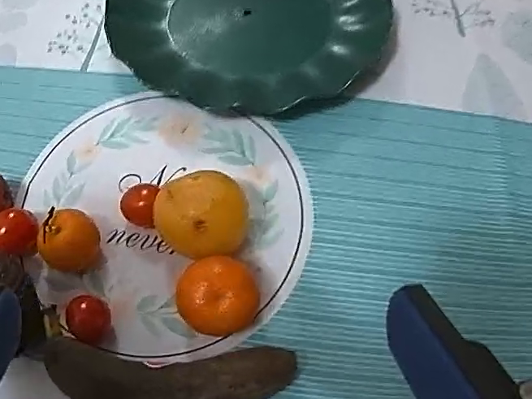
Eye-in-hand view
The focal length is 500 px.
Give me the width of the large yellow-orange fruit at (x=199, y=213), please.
0.05 meters.
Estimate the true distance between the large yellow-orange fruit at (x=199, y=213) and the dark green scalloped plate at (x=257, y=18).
0.20 meters.
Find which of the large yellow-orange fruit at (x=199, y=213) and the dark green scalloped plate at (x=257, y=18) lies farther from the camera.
The dark green scalloped plate.
